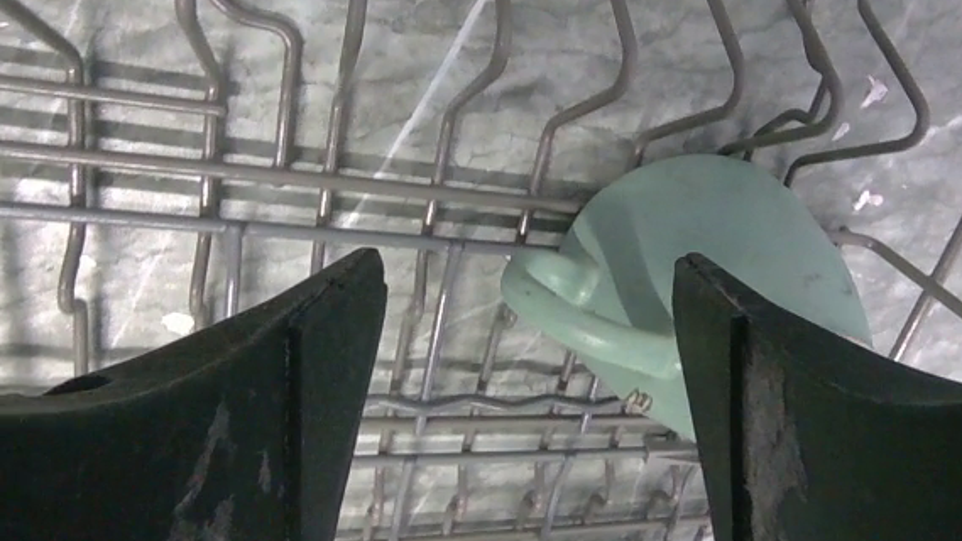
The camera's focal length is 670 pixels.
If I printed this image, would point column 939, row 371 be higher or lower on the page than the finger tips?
Point column 939, row 371 is lower in the image.
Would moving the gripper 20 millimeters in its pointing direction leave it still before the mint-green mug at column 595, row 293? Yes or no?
No
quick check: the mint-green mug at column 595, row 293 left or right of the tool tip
Pretty sure it's right.
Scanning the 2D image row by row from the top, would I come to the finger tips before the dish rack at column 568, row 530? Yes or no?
Yes.
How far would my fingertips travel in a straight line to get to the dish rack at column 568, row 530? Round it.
About 7 inches.
